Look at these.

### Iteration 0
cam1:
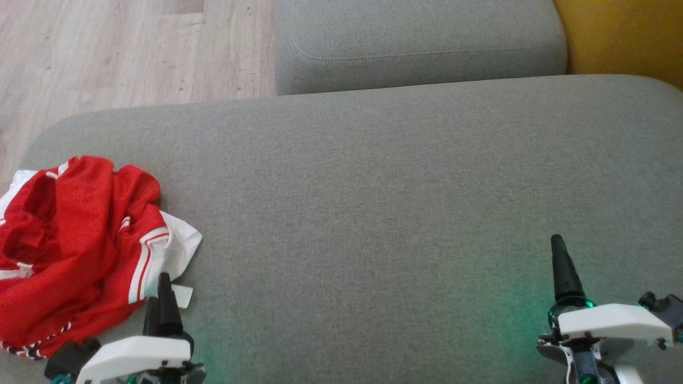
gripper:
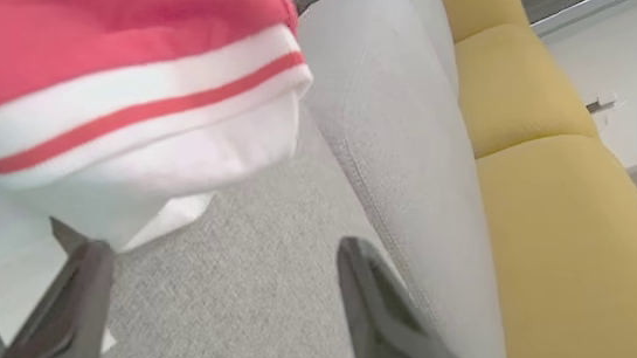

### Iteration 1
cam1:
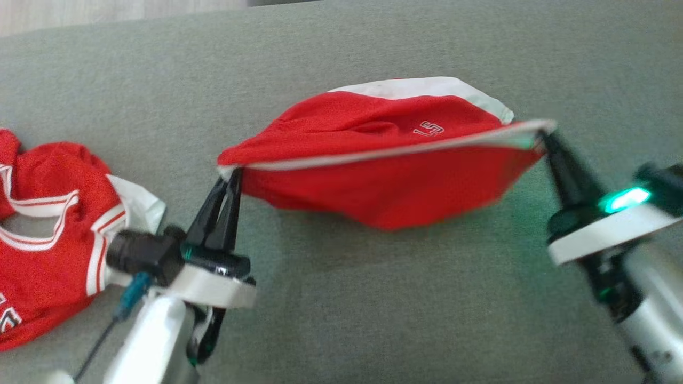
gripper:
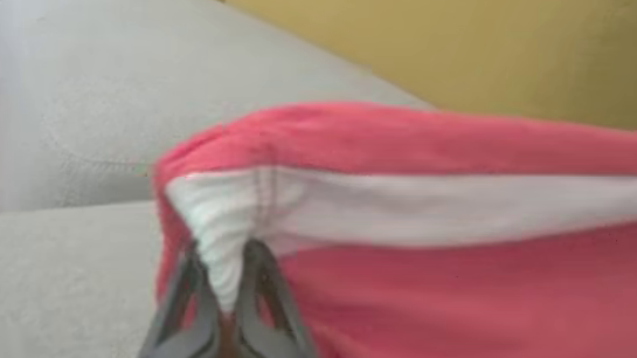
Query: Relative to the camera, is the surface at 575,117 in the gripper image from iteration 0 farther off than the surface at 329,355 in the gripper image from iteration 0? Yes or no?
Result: yes
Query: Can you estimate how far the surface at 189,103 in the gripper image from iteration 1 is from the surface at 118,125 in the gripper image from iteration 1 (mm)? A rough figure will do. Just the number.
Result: 91
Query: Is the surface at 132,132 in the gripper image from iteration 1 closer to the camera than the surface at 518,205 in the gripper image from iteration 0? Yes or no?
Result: yes
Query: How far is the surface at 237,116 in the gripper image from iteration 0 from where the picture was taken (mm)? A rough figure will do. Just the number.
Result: 123
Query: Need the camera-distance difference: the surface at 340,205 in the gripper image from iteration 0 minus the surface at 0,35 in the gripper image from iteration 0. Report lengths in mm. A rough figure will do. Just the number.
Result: 295
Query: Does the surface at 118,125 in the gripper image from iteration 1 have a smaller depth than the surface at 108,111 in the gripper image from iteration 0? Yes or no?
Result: no
